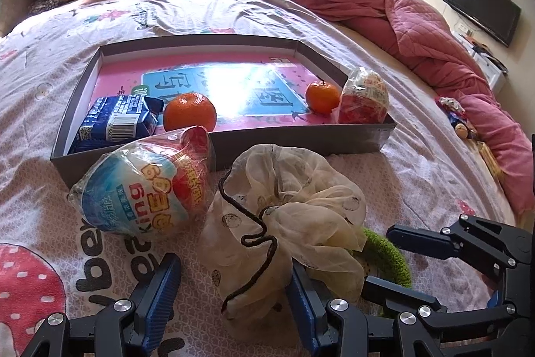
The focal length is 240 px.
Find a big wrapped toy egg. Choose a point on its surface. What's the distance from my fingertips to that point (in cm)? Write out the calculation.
Where the fingertips would meet: pixel (233, 259), depth ≈ 13.1 cm
Big wrapped toy egg: pixel (144, 190), depth ≈ 10.0 cm
Forward = object depth − fingertip depth = 10.0 − 13.1 = -3.1 cm
Right of the fingertips ≈ -3.9 cm
Down from the fingertips ≈ -3.8 cm
Total distance = √(forward² + right² + down²) = √((-3.1)² + (-3.9)² + (-3.8)²) = 6.3 cm
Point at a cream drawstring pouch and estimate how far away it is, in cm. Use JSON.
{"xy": [284, 217], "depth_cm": 10.4}
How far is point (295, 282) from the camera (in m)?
0.094
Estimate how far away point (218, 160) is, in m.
0.164
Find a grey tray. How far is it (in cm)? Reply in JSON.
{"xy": [256, 137], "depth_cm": 15.9}
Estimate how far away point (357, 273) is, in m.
0.097
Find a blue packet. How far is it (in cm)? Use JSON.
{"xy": [120, 116], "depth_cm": 15.5}
